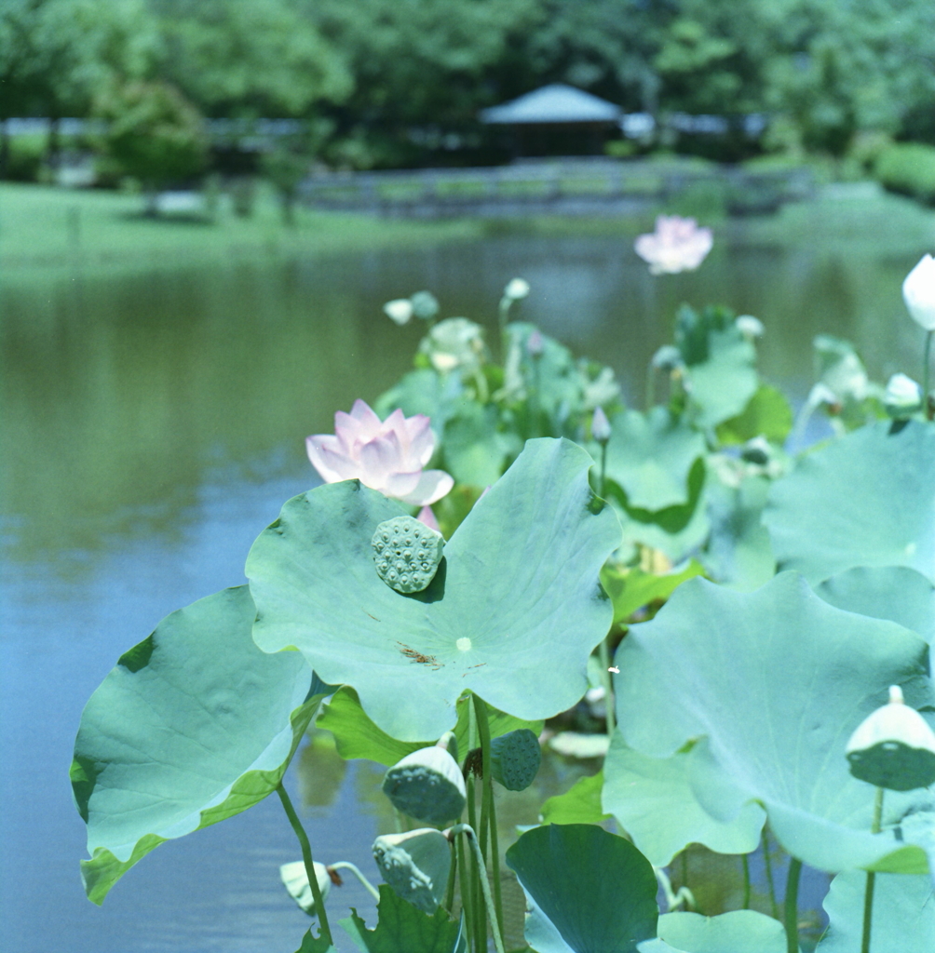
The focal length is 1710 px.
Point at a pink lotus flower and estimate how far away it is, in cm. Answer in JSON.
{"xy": [380, 453], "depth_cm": 218.8}
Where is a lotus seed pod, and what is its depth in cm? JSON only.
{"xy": [426, 786], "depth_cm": 178.0}
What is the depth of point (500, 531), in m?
2.132
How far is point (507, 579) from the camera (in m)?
2.097
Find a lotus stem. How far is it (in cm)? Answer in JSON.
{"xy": [489, 805], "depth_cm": 208.7}
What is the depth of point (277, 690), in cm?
219.2
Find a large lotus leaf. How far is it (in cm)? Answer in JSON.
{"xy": [465, 610], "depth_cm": 208.1}
